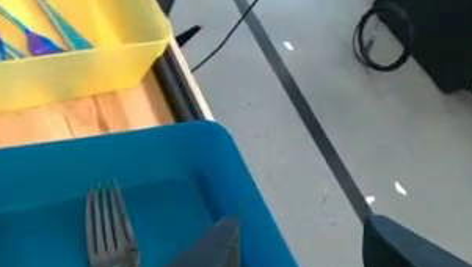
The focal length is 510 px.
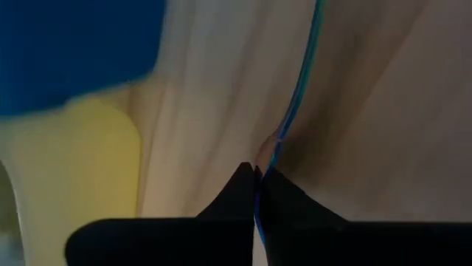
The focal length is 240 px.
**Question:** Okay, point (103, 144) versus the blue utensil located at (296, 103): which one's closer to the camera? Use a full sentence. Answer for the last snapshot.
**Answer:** In the comparison between point (103, 144) and the blue utensil located at (296, 103), the closer to the camera is the blue utensil located at (296, 103).

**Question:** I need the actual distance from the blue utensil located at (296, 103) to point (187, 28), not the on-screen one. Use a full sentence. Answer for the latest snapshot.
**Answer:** In the real scene, the blue utensil located at (296, 103) and point (187, 28) are separated by 0.06m, point to point.

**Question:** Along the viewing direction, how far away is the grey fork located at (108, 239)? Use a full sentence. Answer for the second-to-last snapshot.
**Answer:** Along the camera's viewing axis, the grey fork located at (108, 239) is 0.37m out.

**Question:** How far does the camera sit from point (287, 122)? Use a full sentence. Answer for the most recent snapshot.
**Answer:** Point (287, 122) lies at roughly 0.10m from the camera.

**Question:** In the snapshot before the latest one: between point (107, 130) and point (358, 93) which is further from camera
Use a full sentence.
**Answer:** Measured from the camera, the farther of point (107, 130) and point (358, 93) is point (358, 93).

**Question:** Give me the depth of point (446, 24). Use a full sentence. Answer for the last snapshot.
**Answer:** The depth of point (446, 24) is 0.07m.

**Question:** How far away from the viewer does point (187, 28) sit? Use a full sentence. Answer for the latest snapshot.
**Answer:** The distance between the lens and point (187, 28) is 0.11m.

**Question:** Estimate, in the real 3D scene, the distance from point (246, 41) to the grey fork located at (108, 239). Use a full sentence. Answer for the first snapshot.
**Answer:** The distance from point (246, 41) to the grey fork located at (108, 239) is 1.66m.

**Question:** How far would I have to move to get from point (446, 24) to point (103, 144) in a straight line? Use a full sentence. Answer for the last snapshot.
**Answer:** Point (446, 24) and point (103, 144) are 0.17m apart.

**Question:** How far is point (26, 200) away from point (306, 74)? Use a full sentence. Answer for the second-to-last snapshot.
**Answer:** The direct distance between point (26, 200) and point (306, 74) works out to 1.71m.

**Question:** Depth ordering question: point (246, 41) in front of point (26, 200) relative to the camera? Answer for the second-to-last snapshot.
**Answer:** No

